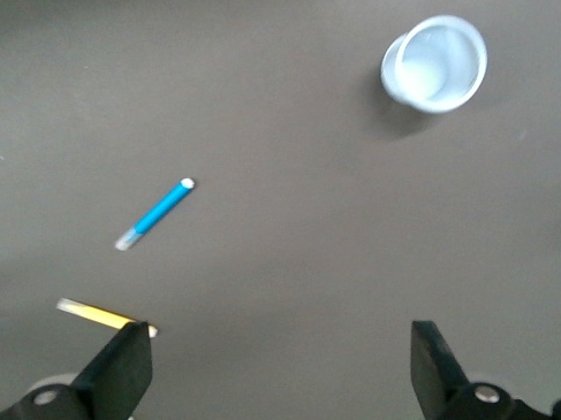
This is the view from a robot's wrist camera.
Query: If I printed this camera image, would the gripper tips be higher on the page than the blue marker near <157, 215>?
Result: No.
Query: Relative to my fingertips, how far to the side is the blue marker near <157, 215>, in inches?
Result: Just about 7in to the left.
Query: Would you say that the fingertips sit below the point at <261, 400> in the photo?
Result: No.
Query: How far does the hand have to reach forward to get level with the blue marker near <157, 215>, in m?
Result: Roughly 0.41m.
